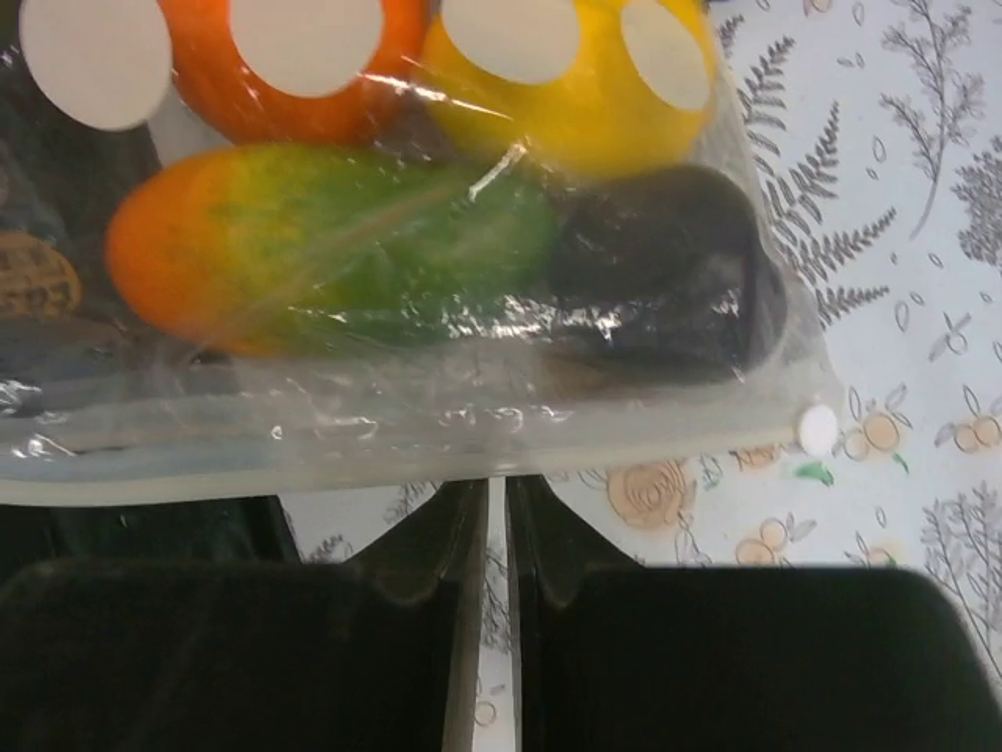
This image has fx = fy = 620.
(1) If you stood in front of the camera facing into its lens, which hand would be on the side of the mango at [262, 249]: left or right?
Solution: right
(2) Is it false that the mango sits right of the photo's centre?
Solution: yes
